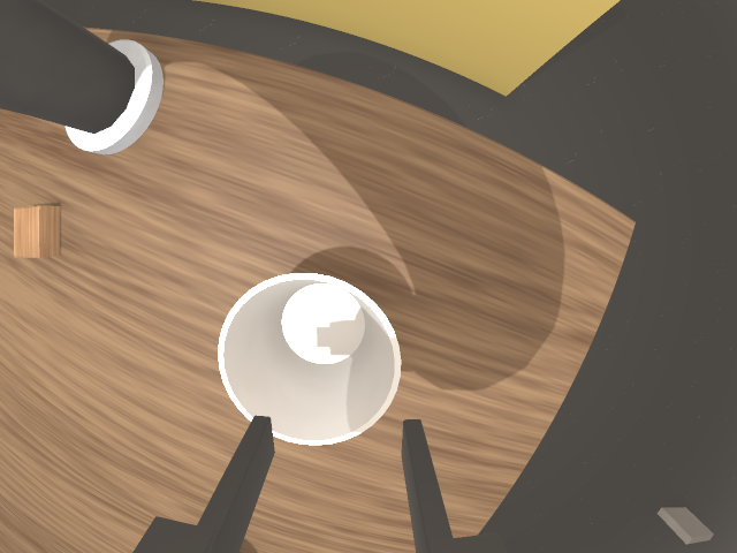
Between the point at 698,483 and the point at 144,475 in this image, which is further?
the point at 698,483

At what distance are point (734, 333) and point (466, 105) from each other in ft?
4.33

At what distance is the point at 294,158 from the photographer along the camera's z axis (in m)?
0.23

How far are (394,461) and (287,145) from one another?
0.24 m

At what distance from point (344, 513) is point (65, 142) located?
1.279 ft

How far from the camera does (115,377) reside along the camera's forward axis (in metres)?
0.25

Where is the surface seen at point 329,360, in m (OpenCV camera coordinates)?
(-0.026, 0.056, 0.242)

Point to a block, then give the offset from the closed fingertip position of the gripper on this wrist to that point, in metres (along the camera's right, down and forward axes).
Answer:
[36,232], offset (-0.245, -0.095, 0.073)

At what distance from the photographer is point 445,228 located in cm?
23.6

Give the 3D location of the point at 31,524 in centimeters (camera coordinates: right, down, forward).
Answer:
(-47.7, 35.1, 27.8)

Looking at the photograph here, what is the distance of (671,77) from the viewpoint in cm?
78.1

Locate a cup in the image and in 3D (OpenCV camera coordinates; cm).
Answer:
(310, 358), at (-3.9, 5.5, 24.2)

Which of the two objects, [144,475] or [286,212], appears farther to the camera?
[144,475]

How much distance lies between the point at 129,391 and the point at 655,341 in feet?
4.16

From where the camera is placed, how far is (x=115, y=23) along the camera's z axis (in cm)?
73.6

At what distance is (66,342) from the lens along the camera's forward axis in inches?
9.55

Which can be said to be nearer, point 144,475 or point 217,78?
point 217,78

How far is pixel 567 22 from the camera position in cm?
43.5

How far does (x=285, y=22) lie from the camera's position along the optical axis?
0.76 m
